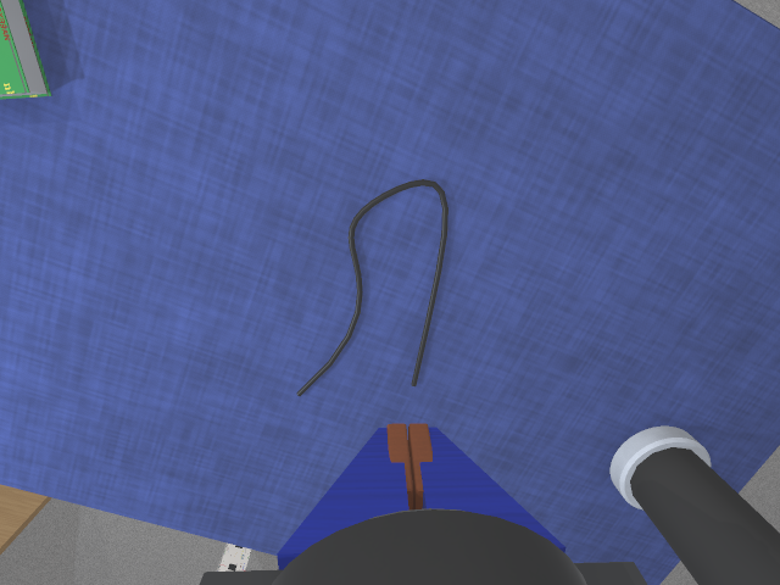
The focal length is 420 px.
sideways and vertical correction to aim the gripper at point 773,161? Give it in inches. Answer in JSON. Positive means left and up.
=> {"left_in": -11.9, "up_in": 3.3}
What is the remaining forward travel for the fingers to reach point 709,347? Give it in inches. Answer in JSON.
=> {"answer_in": 8.6}
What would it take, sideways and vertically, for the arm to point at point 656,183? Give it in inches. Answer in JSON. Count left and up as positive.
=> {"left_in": -8.3, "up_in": 2.6}
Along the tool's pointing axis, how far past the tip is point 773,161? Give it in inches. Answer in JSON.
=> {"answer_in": 8.7}
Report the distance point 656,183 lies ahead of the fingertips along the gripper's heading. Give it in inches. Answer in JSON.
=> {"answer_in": 8.6}
